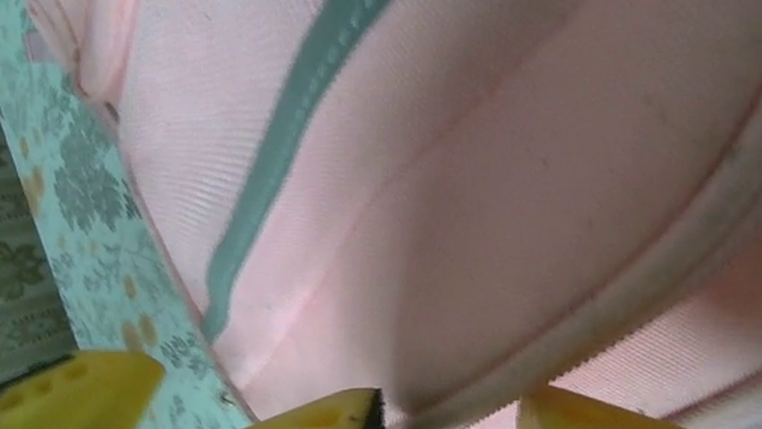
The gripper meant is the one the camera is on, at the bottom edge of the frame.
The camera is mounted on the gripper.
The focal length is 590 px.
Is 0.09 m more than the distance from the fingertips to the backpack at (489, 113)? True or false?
True
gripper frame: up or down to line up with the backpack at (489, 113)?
Up
